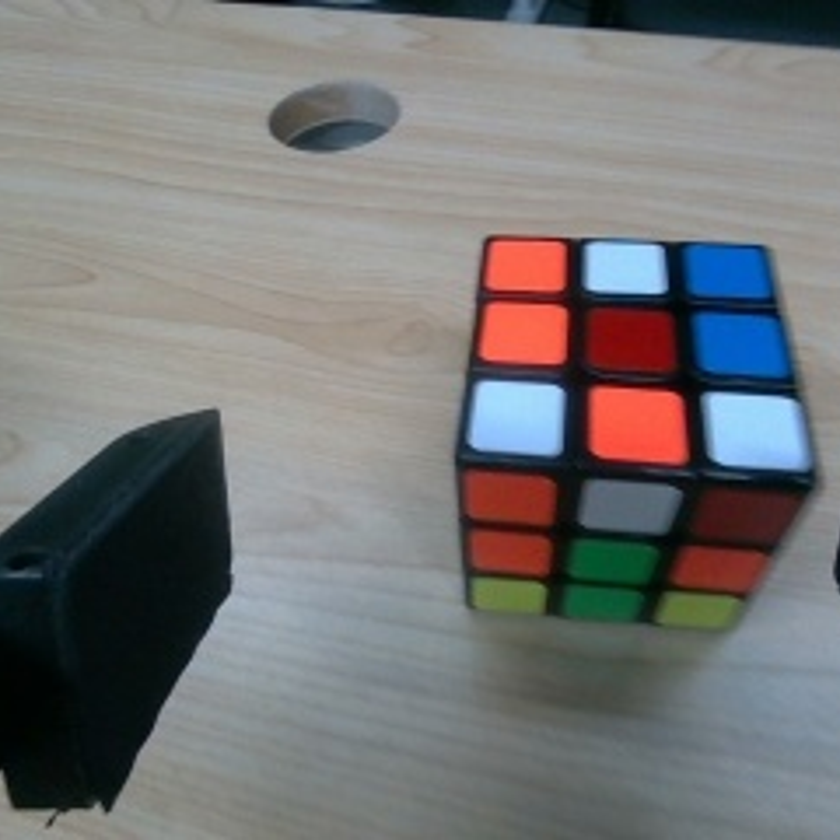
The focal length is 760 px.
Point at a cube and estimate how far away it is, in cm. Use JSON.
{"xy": [635, 449], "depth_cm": 12.1}
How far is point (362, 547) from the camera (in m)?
0.172
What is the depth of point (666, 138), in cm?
26.7
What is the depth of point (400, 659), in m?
0.156
